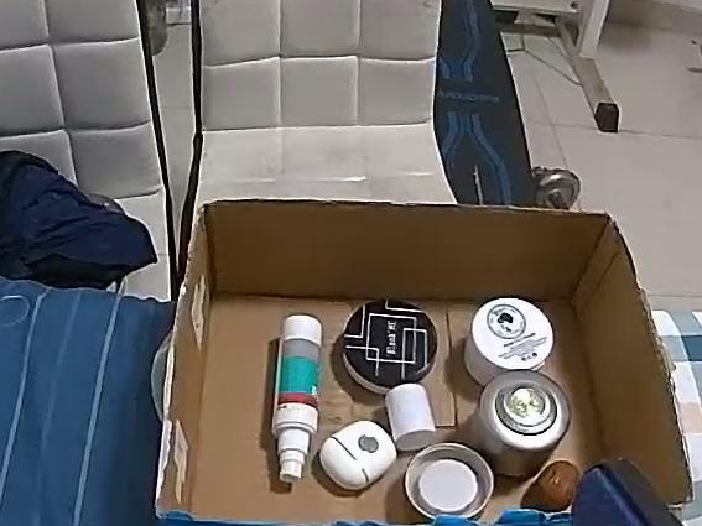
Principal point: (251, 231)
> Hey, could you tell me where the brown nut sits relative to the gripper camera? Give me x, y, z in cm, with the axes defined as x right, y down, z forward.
(20.9, 17.7, 50.0)
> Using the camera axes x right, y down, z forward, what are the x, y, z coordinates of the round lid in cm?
(13.5, 17.1, 51.4)
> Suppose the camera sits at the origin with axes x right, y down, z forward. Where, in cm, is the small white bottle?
(11.4, 12.8, 55.3)
